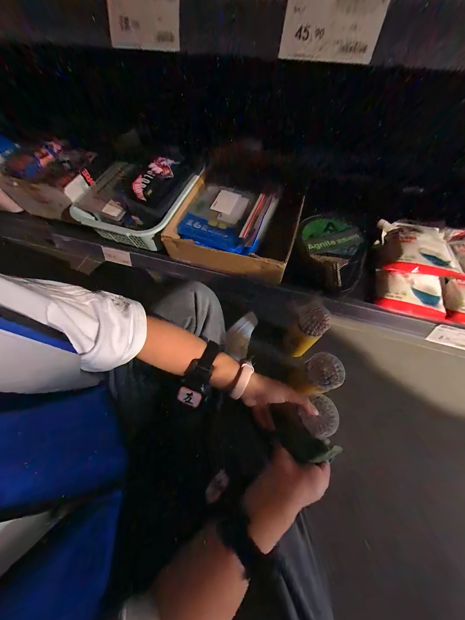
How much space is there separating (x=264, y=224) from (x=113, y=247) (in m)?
0.414

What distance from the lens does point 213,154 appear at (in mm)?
496

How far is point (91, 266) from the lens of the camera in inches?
24.83

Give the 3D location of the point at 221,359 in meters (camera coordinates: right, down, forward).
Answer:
(-0.017, 0.078, 0.322)

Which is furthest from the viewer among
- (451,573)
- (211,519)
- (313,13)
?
(451,573)

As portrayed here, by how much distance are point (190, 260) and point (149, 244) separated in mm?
116

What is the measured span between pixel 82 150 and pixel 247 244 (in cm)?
49.9

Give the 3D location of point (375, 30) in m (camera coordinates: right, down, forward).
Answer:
(0.132, -0.257, 0.188)

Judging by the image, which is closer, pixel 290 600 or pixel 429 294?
pixel 290 600

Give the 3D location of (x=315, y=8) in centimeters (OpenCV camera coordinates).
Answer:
(7.9, -29.0, 19.6)

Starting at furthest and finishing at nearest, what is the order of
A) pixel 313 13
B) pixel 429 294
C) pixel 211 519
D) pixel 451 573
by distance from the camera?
pixel 451 573 → pixel 429 294 → pixel 211 519 → pixel 313 13

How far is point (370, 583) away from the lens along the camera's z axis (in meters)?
0.626

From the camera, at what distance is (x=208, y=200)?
1.807 feet

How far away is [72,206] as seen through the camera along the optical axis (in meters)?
0.532

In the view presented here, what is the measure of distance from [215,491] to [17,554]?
7.60 inches

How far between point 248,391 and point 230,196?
50.4cm

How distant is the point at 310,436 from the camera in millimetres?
314

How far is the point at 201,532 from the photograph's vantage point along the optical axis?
0.241m

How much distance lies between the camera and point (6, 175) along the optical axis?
526 millimetres

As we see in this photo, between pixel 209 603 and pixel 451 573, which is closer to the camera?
pixel 209 603

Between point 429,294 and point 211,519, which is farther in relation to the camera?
point 429,294

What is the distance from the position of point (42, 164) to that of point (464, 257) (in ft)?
3.693

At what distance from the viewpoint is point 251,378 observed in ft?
1.071
